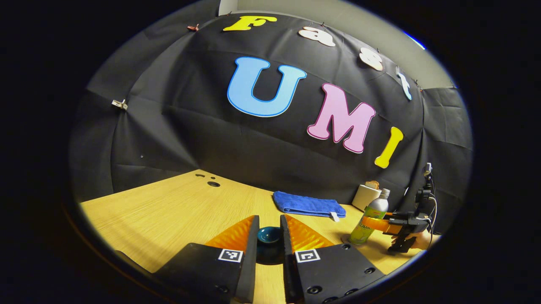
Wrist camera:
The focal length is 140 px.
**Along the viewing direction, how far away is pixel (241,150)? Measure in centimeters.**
approx. 65.5 centimeters

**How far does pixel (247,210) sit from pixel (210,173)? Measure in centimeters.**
approx. 38.8 centimeters

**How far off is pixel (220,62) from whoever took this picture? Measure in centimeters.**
approx. 50.8 centimeters

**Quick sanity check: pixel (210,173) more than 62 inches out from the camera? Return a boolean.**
false

